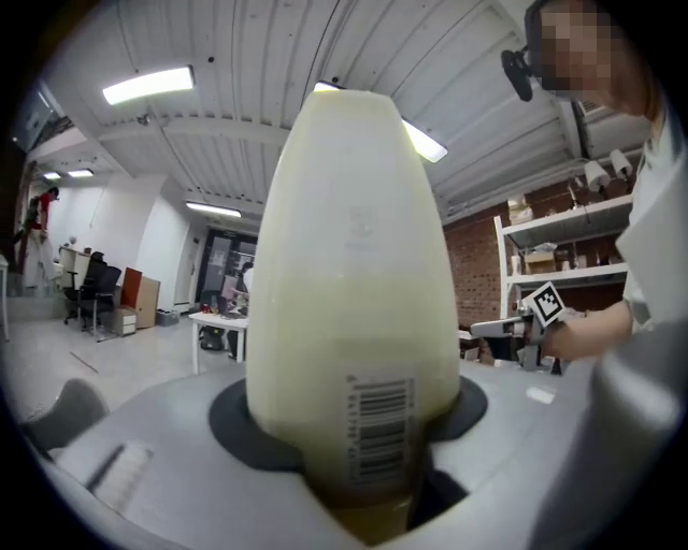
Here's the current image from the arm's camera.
Given 8 feet, is the spot at pixel <215, 323> nearer the camera than that?
Yes.
What's the range from the camera to the spot at pixel <474, 201>? Use a full sentence.
The spot at pixel <474, 201> appears at a camera distance of 6 feet.
What's the 3D distance the spot at pixel <255, 167> to the spot at pixel <211, 332>? Use a full sentence.
From the spot at pixel <255, 167> to the spot at pixel <211, 332> it is 9 feet.
Say whether the spot at pixel <204, 285> is located less than 30 feet from the camera that shot this.
Yes.
Please give distance of the spot at pixel <475, 261> from the spot at pixel <204, 285>. Use a full sentence.
In the real scene, the spot at pixel <475, 261> and the spot at pixel <204, 285> are separated by 21 feet, point to point.
